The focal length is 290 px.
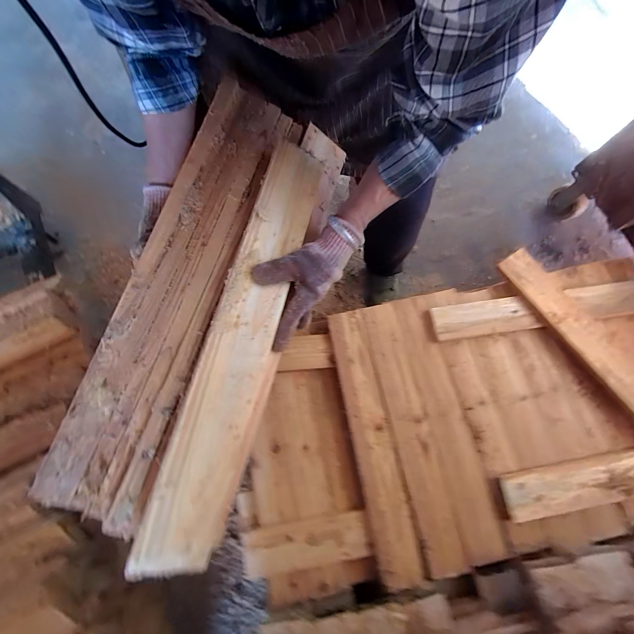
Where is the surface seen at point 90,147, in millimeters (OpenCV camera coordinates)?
(-941, -704, 1186)

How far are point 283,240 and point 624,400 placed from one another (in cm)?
69.3

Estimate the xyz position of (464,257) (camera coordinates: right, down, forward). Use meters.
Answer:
(0.517, -0.209, 0.999)

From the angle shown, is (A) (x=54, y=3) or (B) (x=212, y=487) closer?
(B) (x=212, y=487)

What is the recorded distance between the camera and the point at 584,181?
33.94 inches

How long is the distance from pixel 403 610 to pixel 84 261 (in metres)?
1.279

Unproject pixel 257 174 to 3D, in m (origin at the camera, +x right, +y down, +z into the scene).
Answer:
(-0.081, -0.195, 0.390)

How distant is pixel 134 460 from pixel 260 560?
38.0 cm

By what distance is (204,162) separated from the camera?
0.366m

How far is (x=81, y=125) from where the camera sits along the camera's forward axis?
121.9cm

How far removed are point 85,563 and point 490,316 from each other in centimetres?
88.0

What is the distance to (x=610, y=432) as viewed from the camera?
55.4cm

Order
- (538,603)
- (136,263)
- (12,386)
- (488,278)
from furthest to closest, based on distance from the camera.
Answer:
(488,278)
(12,386)
(538,603)
(136,263)

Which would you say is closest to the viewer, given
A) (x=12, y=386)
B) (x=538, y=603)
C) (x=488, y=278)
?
(x=538, y=603)

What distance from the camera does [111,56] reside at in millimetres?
1273

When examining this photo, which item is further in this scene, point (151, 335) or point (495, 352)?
point (495, 352)

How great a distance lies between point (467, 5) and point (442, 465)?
0.611 m

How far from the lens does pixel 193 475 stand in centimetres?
29.2

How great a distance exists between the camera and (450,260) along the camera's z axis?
1.002 m

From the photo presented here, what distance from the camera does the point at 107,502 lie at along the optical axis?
0.298 meters

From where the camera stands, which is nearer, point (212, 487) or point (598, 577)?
point (212, 487)

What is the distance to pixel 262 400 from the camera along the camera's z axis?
35.1 cm

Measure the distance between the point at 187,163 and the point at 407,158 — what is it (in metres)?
0.265
